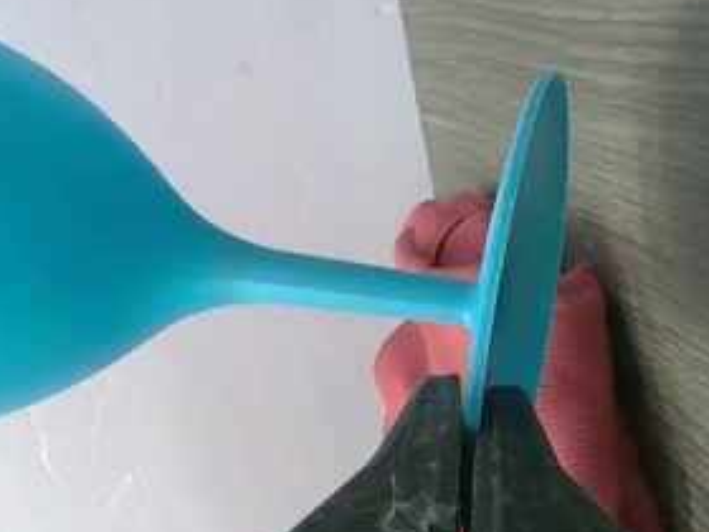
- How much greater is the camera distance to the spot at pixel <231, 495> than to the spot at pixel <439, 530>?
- Roughly 36.3 centimetres.
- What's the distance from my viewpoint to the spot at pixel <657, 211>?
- Roughly 18.8 centimetres.
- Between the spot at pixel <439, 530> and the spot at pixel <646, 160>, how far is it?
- Roughly 11.9 centimetres.
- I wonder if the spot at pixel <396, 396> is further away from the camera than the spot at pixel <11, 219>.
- Yes.
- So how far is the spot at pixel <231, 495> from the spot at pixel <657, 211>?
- Roughly 30.8 centimetres.
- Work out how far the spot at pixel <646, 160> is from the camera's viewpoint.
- Roughly 18.8 centimetres.
